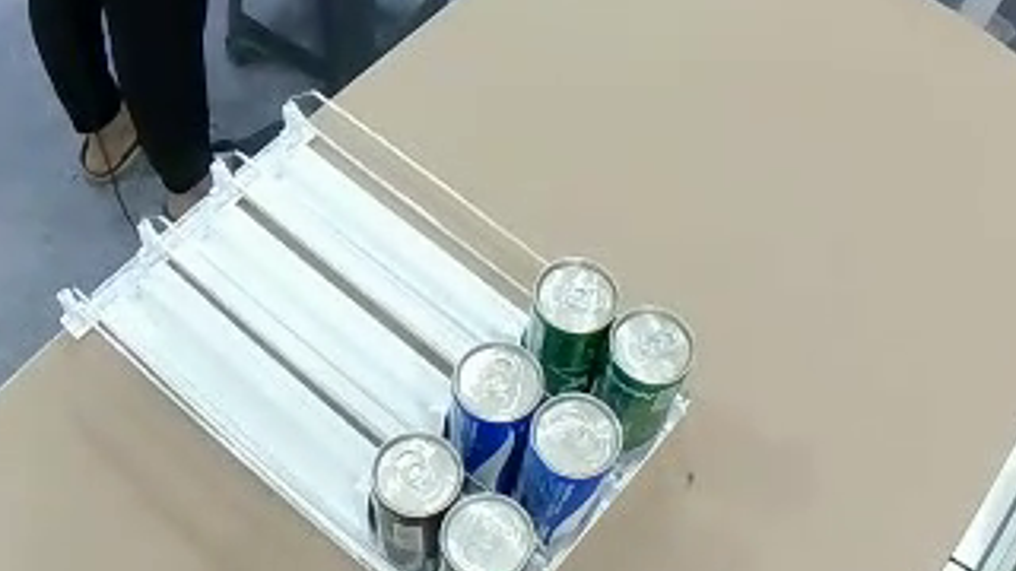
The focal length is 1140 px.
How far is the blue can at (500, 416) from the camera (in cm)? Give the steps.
Actual size ≈ 4.5 cm
Edges: (453, 402), (528, 425)
Size in pixels = √((528 - 453)² + (425 - 402)²) = 78 px
Distance = focal length × actual size / size in pixels = 1140 × 4.5 / 78 = 65.8 cm
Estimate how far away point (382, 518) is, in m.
0.640
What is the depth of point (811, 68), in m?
0.985
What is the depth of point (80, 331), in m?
0.780
